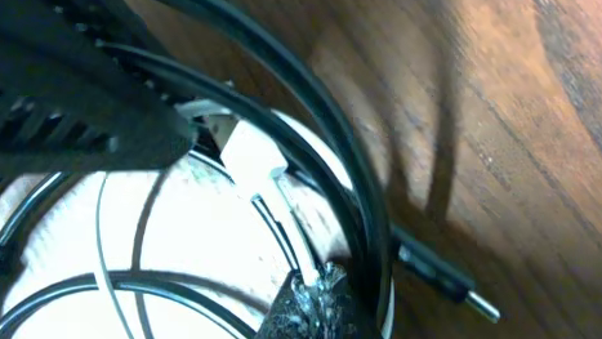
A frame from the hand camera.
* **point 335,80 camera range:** 10.2 cm
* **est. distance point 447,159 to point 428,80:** 1.9 cm
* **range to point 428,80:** 9.7 cm
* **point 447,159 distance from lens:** 9.6 cm
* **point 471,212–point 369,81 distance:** 3.8 cm
